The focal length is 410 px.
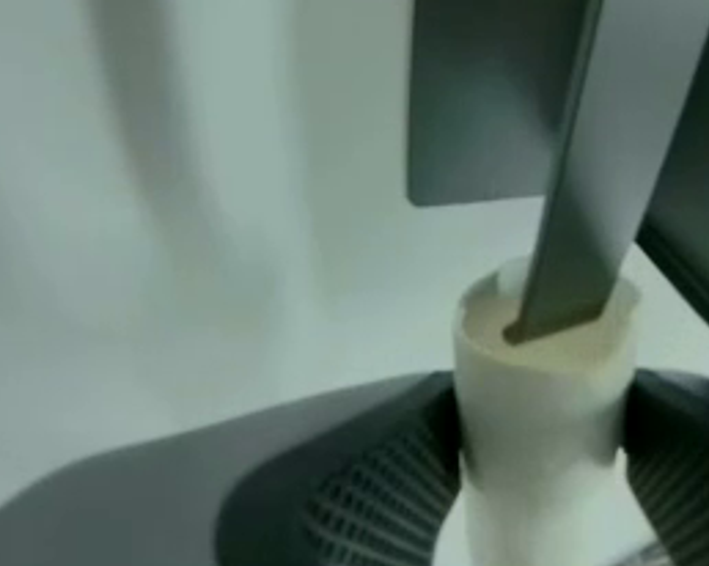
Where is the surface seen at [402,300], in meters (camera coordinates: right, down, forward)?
(0.018, 0.007, 0.169)

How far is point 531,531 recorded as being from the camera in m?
0.113

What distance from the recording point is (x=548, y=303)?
0.290 ft

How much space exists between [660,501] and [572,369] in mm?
49

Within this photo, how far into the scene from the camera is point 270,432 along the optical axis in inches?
3.57

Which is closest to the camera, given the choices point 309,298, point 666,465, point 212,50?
point 666,465

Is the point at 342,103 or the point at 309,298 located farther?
the point at 309,298

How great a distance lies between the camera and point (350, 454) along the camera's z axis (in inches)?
3.24

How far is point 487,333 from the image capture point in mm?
100

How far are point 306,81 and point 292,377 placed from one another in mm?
137

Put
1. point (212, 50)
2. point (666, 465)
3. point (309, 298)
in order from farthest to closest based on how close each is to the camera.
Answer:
1. point (309, 298)
2. point (212, 50)
3. point (666, 465)

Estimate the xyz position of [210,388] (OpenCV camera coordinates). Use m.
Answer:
(-0.068, 0.050, 0.211)

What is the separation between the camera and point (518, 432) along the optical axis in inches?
3.84

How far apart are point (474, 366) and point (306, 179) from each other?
0.073m

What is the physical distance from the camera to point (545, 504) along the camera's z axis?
4.18 inches

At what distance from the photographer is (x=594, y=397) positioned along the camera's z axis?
87 millimetres

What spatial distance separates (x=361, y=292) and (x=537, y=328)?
8.2cm

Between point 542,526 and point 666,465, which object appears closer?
point 666,465

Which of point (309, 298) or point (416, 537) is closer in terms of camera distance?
point (416, 537)

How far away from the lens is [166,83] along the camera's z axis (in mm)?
109

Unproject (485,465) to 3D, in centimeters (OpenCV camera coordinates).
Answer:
(3.2, 5.1, 11.1)

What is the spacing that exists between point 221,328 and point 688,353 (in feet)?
0.908

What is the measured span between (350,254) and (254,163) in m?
0.045
